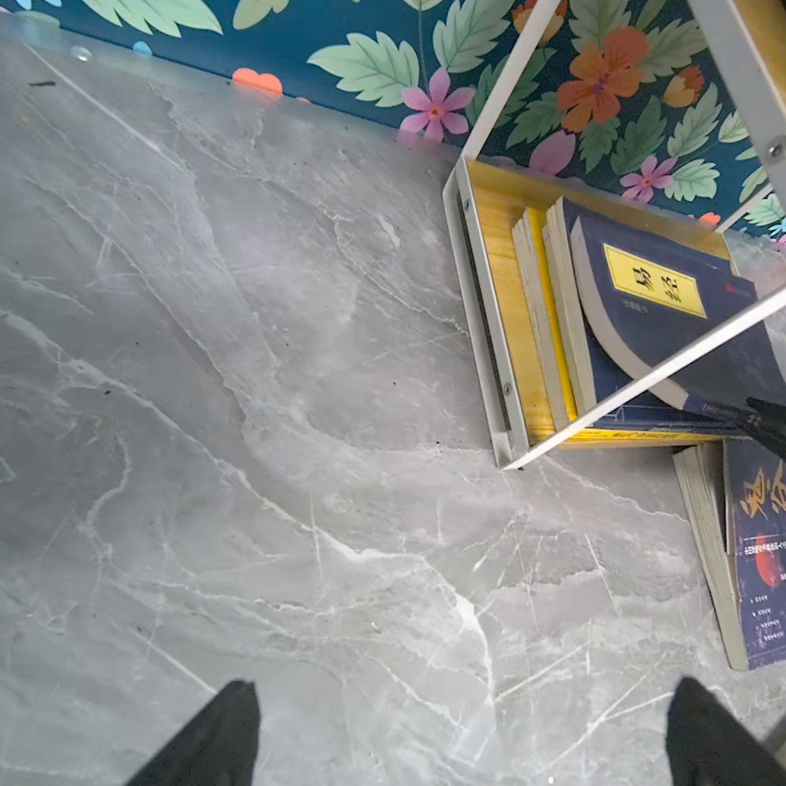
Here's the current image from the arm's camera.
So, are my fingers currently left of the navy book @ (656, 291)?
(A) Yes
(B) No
A
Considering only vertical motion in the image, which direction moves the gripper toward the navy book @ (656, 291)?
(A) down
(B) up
B
